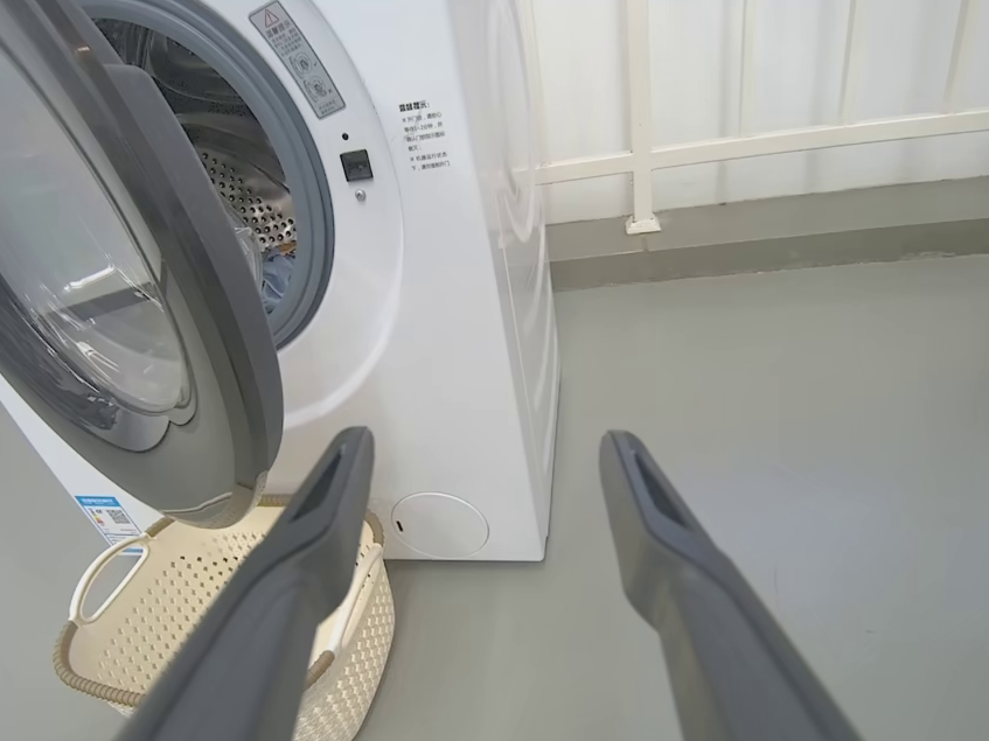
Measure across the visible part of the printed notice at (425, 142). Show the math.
Physical span ≈ 4.7 cm
Edge pixels: (418, 101), (430, 171)
Apparent span = sqrt((430 - 418)^2 + (171 - 101)^2) = 71 px
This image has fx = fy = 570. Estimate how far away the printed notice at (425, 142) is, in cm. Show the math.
Depth = focal length * physical span / apparent span = 570 * 4.7 / 71 = 37.7 cm
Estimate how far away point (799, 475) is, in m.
0.662
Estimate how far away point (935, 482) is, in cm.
61.1
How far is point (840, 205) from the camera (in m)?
1.147
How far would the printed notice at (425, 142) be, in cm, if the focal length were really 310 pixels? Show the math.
Depth = focal length * physical span / apparent span = 310 * 4.7 / 71 = 20.5 cm
